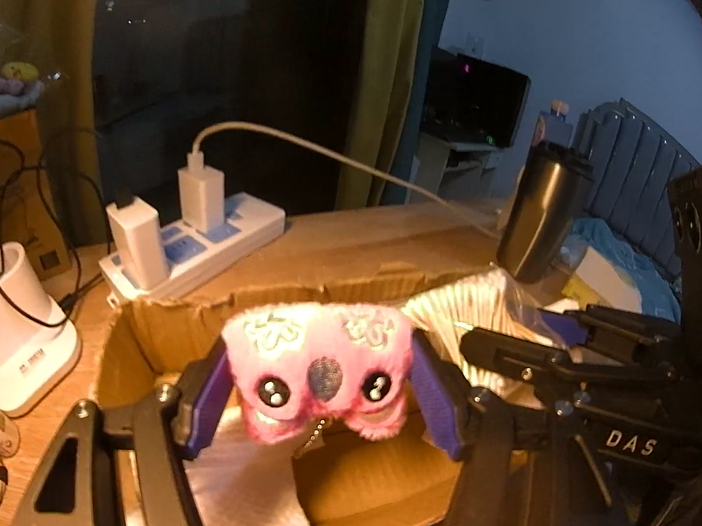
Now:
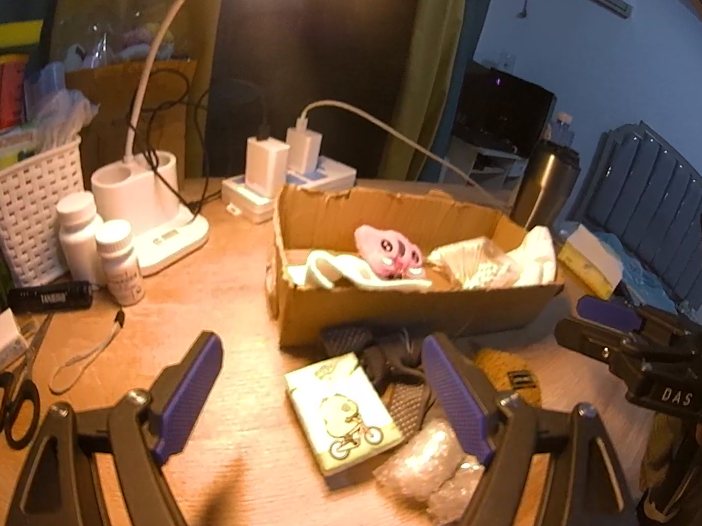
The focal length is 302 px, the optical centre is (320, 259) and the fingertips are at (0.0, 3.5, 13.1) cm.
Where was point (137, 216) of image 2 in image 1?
out of view
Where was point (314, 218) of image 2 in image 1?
[188, 335]
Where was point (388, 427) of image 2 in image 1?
out of view
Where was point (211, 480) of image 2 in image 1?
out of view
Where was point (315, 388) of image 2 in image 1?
out of view
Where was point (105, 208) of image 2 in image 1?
out of view
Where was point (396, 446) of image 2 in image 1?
out of view
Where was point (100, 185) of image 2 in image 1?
out of view
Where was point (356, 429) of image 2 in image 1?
out of view
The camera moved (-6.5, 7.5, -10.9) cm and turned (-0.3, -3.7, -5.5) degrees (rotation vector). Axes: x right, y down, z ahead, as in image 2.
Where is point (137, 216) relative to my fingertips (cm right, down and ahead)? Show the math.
In image 1: out of view, so can't triangulate
Estimated depth: about 23.9 cm
Right of the camera: about -16.8 cm
Down from the camera: about -3.9 cm
Offset = (right, down, depth) - fingertips = (-16.8, -3.9, 23.9) - (0.0, 3.5, 13.1) = (-16.8, -7.4, 10.8) cm
Between the fingers? no
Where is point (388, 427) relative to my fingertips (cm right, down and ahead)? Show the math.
In image 1: out of view, so can't triangulate
Estimated depth: about 14.1 cm
Right of the camera: about 3.7 cm
Down from the camera: about 9.0 cm
Offset = (right, down, depth) - fingertips = (3.7, 9.0, 14.1) - (0.0, 3.5, 13.1) = (3.7, 5.5, 1.0) cm
Between the fingers? no
